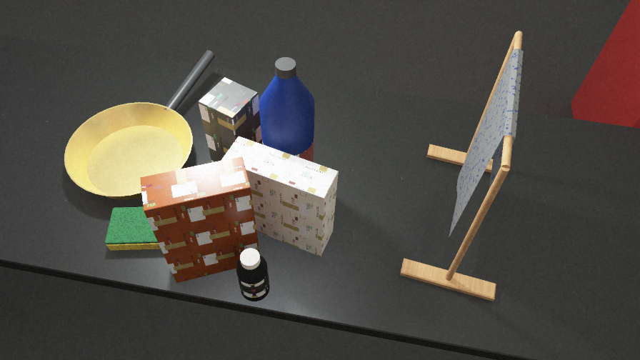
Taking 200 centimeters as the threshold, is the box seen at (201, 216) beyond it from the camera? no
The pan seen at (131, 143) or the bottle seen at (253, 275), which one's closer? the bottle
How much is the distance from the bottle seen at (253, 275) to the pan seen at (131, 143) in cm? 44.2 centimeters
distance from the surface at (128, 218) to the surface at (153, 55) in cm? 141.2 centimeters
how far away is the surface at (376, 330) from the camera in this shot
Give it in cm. 81.0 centimeters
